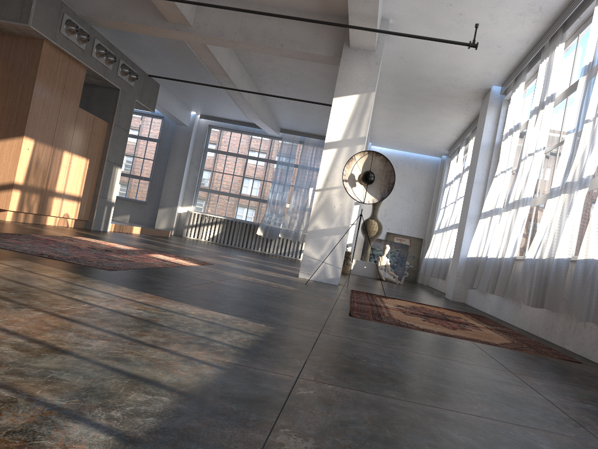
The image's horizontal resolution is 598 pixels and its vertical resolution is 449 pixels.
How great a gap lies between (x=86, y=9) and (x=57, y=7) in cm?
62

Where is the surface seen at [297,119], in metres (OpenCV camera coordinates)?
(-0.68, -3.32, 14.80)

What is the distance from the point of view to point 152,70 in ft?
41.6

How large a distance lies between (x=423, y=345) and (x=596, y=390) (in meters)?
0.99

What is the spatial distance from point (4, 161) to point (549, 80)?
7712 millimetres

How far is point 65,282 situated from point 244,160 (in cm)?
1402

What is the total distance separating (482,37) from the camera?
7586 millimetres

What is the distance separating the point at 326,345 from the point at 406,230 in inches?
549

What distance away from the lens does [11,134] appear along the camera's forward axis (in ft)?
24.8

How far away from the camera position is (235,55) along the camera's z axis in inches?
409

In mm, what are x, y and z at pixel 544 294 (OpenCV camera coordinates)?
(2190, 573, 5064)

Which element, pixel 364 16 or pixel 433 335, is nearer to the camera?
pixel 433 335

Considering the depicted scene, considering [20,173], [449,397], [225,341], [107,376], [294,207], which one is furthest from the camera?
[294,207]

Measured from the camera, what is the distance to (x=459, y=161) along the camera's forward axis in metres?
13.0

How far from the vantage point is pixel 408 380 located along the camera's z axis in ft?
7.21

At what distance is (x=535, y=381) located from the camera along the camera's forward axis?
2.77 metres

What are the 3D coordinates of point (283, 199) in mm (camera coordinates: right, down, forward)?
(-1187, -1143, 16355)

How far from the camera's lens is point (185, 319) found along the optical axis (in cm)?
261

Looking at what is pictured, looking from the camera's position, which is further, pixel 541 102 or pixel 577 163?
pixel 541 102

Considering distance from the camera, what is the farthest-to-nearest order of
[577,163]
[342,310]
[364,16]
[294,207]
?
[294,207] > [364,16] > [577,163] > [342,310]

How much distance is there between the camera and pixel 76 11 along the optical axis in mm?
8144

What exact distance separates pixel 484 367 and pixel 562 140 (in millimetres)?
4341

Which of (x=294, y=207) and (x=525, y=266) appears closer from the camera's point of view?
(x=525, y=266)
